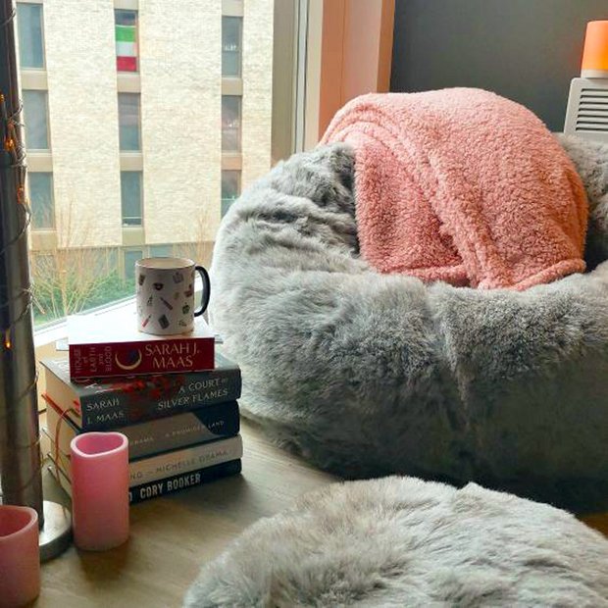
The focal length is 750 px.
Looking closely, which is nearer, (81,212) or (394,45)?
(81,212)

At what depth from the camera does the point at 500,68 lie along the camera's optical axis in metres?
2.11

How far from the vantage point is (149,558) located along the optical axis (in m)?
0.89

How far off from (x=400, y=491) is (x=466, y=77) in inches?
63.5

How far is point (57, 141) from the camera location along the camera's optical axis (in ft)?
4.61

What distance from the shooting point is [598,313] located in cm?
100

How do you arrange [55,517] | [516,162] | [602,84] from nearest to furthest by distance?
[55,517], [516,162], [602,84]

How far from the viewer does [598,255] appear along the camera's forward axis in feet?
4.83

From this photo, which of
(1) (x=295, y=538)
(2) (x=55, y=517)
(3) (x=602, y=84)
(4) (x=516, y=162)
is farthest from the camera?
(3) (x=602, y=84)

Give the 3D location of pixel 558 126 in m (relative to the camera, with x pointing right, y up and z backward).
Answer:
(0.72, 0.51, -2.12)

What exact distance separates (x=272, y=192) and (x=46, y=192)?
0.43 metres

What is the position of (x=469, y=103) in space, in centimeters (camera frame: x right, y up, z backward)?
(34, 41, -153)

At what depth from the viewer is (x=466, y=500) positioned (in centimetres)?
79

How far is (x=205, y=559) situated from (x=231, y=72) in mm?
1260

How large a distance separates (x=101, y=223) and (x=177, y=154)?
0.88 ft

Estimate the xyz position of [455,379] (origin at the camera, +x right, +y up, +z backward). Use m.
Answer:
(0.20, -0.10, -0.96)

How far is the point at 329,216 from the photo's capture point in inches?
53.3

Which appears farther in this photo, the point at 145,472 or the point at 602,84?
the point at 602,84

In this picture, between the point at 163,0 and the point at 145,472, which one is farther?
the point at 163,0

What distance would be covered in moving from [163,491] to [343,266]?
0.46m

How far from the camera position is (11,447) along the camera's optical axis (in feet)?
2.64

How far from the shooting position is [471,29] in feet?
6.89

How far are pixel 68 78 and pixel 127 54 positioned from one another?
0.18m
